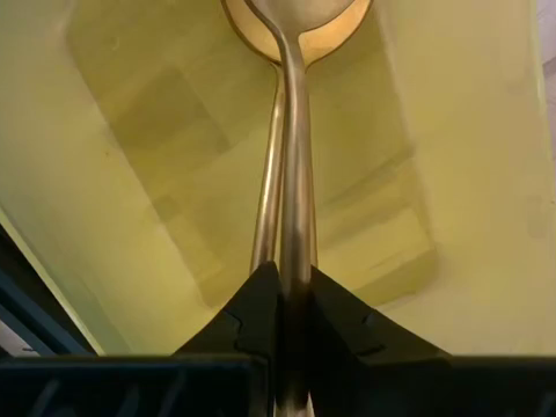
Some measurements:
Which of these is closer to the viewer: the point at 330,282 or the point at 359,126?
The point at 330,282
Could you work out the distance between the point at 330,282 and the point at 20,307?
138 mm
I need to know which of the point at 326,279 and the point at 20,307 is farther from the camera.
The point at 20,307
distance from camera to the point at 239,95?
142 mm
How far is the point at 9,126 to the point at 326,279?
135 mm
